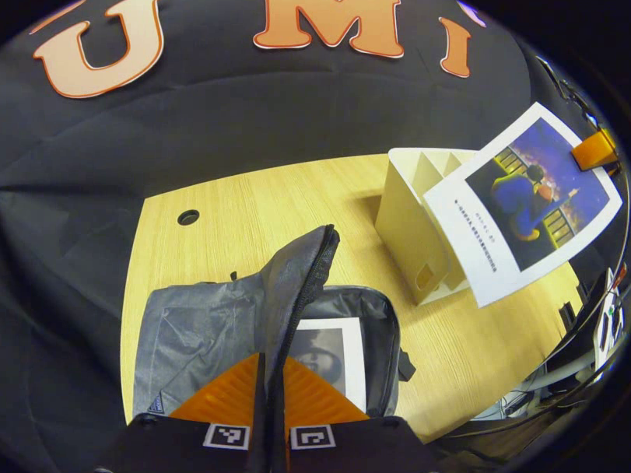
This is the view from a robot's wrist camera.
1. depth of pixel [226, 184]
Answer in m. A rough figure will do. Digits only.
0.64
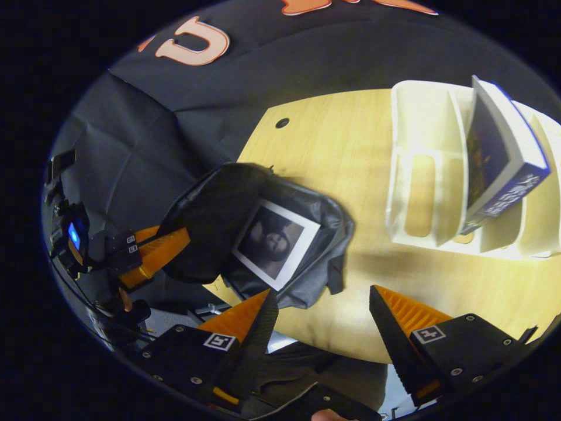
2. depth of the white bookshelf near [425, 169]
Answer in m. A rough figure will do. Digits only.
0.27
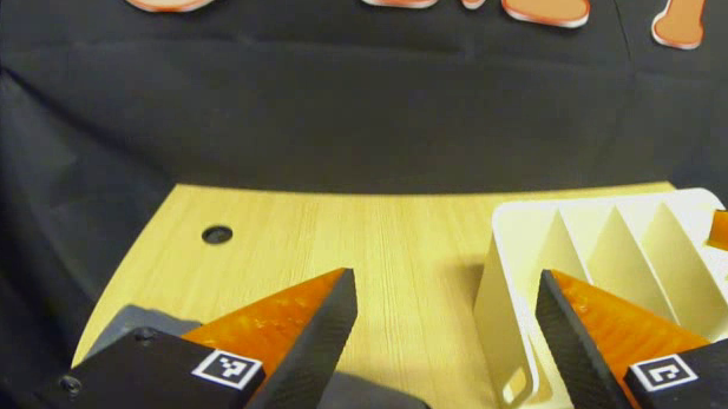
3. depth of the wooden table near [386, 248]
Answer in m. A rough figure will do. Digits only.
0.60
